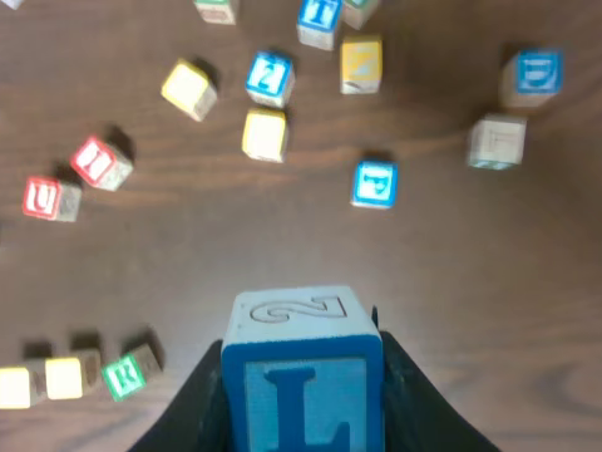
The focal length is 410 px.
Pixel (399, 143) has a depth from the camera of 343 millimetres.
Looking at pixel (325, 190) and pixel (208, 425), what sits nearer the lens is pixel (208, 425).
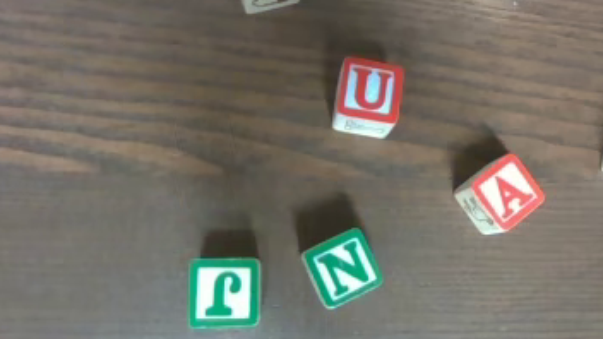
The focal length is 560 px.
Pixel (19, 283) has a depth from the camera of 286 millimetres.
